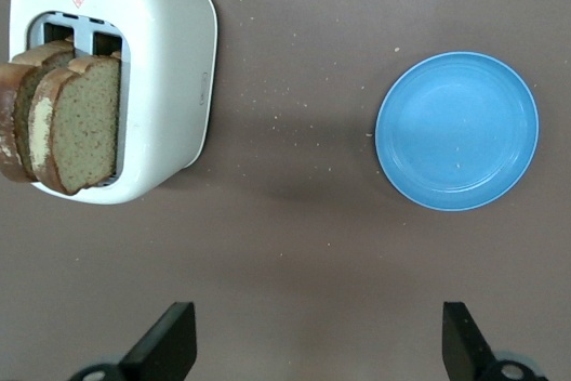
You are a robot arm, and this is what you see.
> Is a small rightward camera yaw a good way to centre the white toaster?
No
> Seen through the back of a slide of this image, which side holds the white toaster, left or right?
Right
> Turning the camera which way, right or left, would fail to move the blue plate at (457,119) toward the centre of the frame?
Left
